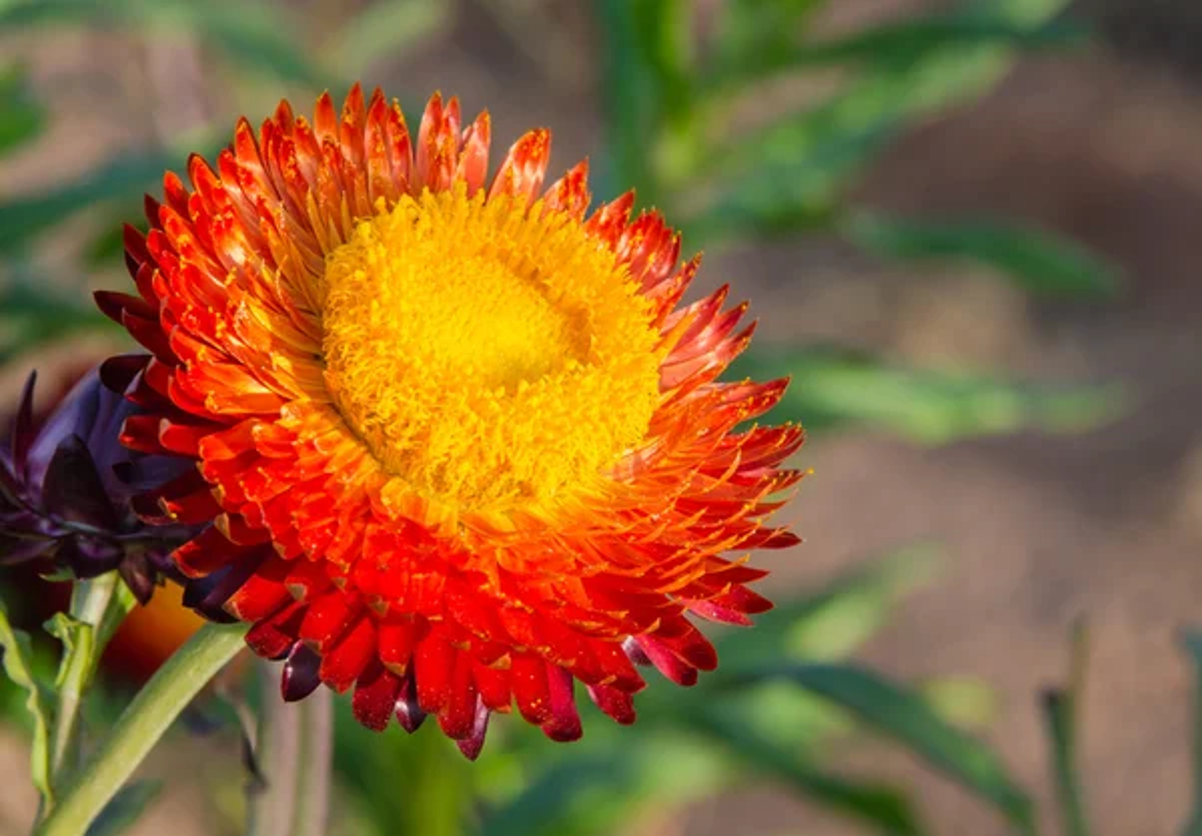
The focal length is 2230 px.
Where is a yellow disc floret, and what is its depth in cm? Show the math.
Position in the image: (487, 349)
Edges: (327, 261), (644, 434)
Size in the image = sqrt((644 - 327)**2 + (434 - 261)**2) = 361 px
Physical size ~ 2.5 cm
Distance from the camera = focal length * physical size / size in the image = 2230 * 2.5 / 361 = 15.4 cm
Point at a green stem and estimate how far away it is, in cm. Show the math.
Position in the image: (81, 664)
Edges: (57, 774), (101, 576)
Size in the image = sqrt((101 - 57)**2 + (774 - 576)**2) = 203 px
Physical size ~ 1.3 cm
Distance from the camera = focal length * physical size / size in the image = 2230 * 1.3 / 203 = 14.3 cm
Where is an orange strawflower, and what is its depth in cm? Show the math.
Position in the image: (447, 418)
Edges: (165, 189), (712, 646)
Size in the image = sqrt((712 - 165)**2 + (646 - 189)**2) = 713 px
Physical size ~ 4.7 cm
Distance from the camera = focal length * physical size / size in the image = 2230 * 4.7 / 713 = 14.7 cm
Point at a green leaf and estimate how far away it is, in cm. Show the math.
Position in the image: (920, 395)
Edges: (732, 375), (1116, 415)
Size in the image = sqrt((1116 - 732)**2 + (415 - 375)**2) = 386 px
Physical size ~ 5.2 cm
Distance from the camera = focal length * physical size / size in the image = 2230 * 5.2 / 386 = 30.0 cm
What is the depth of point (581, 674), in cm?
13.8
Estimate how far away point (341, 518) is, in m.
0.139
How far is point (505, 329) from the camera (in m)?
0.157
